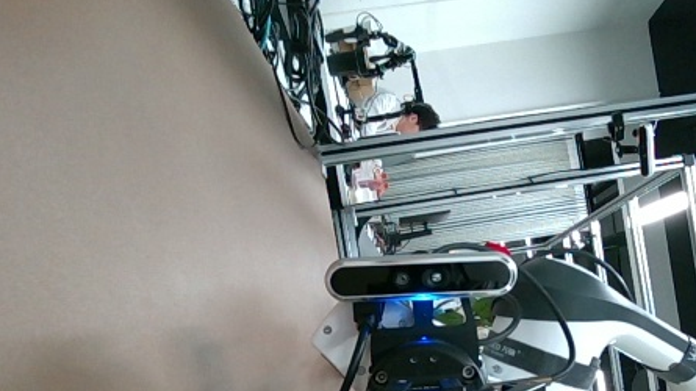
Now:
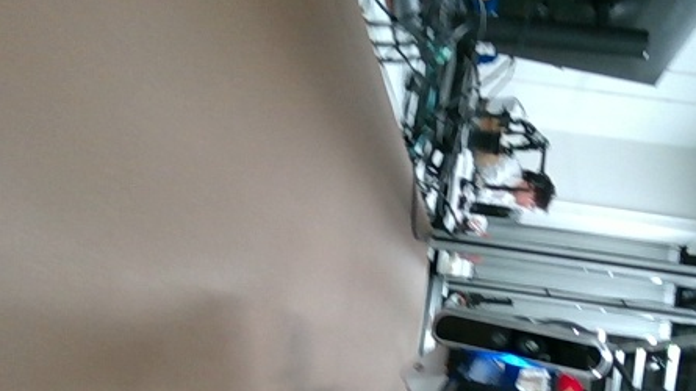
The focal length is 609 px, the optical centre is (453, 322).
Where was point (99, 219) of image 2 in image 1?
out of view
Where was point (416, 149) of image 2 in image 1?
[267, 43]
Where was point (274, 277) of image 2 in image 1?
[127, 111]
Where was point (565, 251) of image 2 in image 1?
[455, 129]
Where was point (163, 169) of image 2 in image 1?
out of view
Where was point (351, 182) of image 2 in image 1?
[193, 45]
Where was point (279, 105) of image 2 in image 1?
out of view
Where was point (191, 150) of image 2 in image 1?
out of view
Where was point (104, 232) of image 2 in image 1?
out of view
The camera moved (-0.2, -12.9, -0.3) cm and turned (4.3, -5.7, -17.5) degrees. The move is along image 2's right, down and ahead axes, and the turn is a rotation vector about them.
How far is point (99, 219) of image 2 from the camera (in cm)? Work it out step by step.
Same point in image 1: out of view, so can't triangulate
Depth by eye ≈ 22.7 cm
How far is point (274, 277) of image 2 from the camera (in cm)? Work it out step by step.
Same point in image 1: (127, 111)
Lens distortion: small
Without the rotation = (127, 111) rotated by (-4.3, 5.7, 17.5) degrees = (273, 95)
Shift in y = 95 - 277 = -182 px
Pixels from centre = 95 - 322 = -227 px
Depth = (focal length × move down - pixels from centre × move ahead) / shift = (609 × (-12.9) - (-227) × (-0.3)) / (-182) = (-7856.1 - 68.1) / (-182) = -7924.2 / (-182) = 43.5 cm
